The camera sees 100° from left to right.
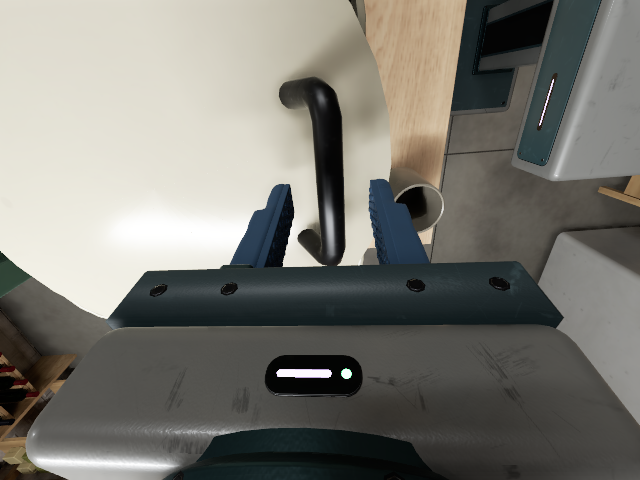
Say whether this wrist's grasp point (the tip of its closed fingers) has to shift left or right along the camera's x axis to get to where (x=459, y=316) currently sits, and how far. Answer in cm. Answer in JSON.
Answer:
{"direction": "right", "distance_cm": 2.6}

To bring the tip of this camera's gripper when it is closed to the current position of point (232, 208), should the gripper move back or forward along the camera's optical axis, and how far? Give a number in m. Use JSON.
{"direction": "forward", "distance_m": 0.034}

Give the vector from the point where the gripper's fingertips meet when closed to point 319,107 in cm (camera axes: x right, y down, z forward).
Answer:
(-0.7, -3.8, -3.0)

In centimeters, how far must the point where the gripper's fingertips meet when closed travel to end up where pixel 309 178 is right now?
3.6

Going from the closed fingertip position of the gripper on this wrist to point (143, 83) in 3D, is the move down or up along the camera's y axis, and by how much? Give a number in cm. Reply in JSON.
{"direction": "up", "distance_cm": 6.5}

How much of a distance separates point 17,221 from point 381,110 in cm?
28.1

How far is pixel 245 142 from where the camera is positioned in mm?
175

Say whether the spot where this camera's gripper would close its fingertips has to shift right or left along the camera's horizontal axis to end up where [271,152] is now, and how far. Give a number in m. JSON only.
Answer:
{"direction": "left", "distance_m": 0.039}

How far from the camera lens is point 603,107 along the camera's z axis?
29.3cm

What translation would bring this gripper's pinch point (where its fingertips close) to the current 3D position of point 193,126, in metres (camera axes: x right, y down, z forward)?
(-0.086, -0.045, 0.007)

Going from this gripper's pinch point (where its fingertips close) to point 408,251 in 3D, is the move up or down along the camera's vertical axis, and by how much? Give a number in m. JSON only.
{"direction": "down", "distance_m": 0.030}

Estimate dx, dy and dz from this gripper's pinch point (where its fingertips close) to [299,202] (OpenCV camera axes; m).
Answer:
(-0.021, -0.001, 0.036)

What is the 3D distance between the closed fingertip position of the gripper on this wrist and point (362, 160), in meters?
0.051

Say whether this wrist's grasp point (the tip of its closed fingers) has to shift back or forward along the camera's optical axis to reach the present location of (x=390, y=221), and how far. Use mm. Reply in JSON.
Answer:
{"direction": "back", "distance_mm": 45}

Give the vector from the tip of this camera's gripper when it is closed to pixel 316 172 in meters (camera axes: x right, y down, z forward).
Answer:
(-0.008, -0.011, -0.013)

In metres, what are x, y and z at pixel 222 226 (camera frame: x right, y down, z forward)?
(-0.073, -0.010, 0.203)

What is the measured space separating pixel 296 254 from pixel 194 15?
161 millimetres

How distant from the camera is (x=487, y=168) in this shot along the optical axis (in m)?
1.325

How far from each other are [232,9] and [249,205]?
4.40 inches

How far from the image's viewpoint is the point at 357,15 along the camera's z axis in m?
0.167
